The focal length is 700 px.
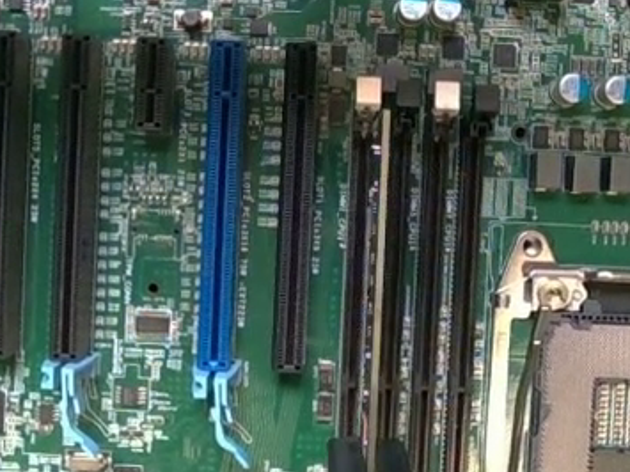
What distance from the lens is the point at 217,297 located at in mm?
193

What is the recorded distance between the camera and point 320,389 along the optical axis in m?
0.202

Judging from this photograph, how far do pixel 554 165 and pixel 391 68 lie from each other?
5.3 cm

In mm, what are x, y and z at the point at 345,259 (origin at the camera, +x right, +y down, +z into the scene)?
(9, 7, 200)

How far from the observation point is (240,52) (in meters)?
0.189

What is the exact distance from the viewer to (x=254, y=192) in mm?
199

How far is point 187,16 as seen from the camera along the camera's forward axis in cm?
19.4

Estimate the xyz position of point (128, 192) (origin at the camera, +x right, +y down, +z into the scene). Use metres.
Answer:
(-0.053, -0.013, 0.199)

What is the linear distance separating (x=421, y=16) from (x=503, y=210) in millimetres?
59

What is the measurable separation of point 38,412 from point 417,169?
0.425 feet

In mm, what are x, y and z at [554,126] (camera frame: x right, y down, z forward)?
(68, -31, 198)

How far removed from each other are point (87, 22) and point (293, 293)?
0.097 metres

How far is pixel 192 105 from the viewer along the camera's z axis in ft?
0.649

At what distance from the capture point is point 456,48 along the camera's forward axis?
19.6 centimetres

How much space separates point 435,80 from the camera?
0.192 meters

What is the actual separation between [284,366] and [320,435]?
0.084ft

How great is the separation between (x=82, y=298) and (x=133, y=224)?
0.082 feet

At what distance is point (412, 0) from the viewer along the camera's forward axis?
18.8 cm
